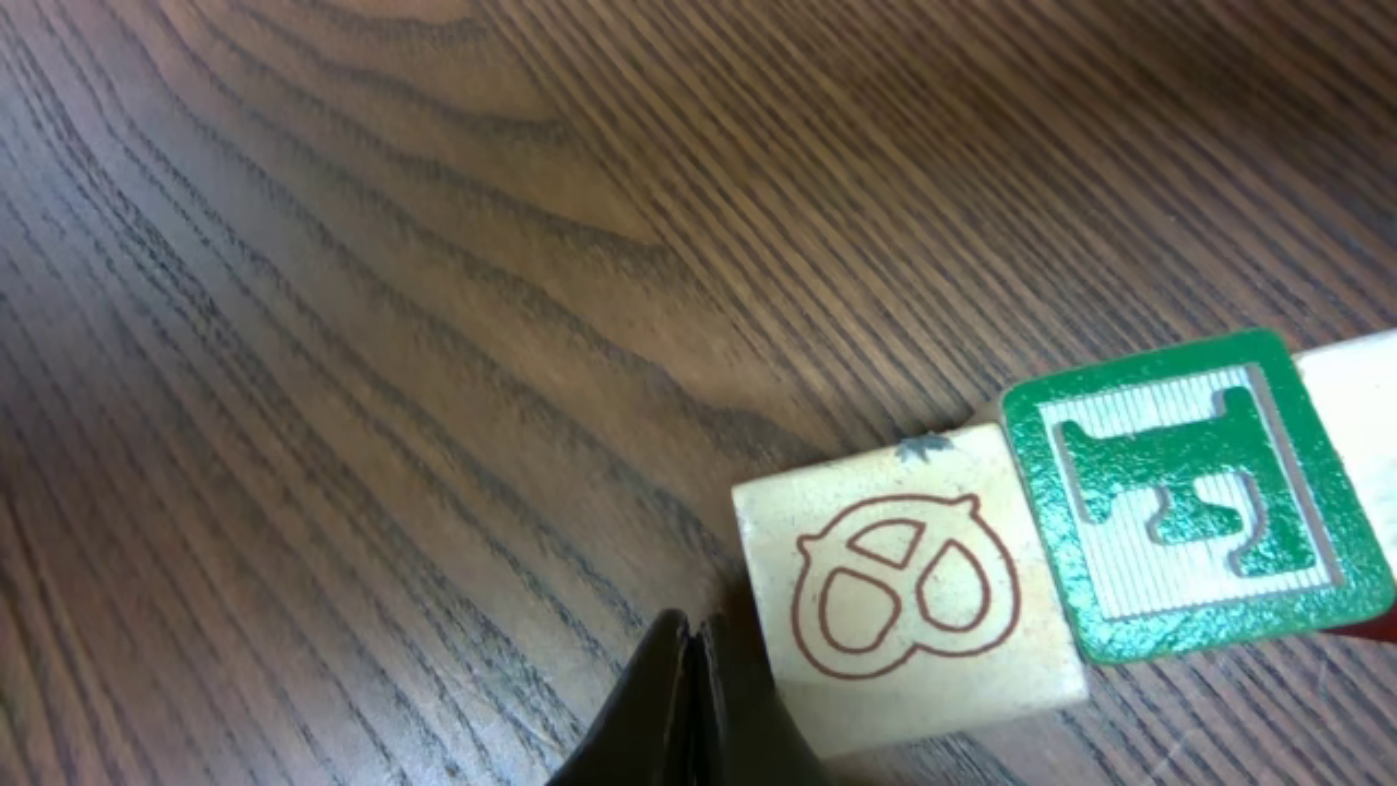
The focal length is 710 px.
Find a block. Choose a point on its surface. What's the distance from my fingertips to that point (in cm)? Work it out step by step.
Where the fingertips would meet: at (690, 650), depth: about 9.5 cm
Block: at (913, 625), depth: about 7.2 cm
Forward = object depth - fingertip depth = 7.2 - 9.5 = -2.3 cm
Right of the fingertips: about 2.3 cm
Down from the fingertips: about -1.1 cm
Straight-line distance = sqrt(forward^2 + right^2 + down^2) = sqrt((-2.3)^2 + 2.3^2 + (-1.1)^2) = 3.4 cm
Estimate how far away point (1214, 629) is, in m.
0.068
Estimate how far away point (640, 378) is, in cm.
11.5
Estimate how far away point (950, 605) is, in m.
0.072
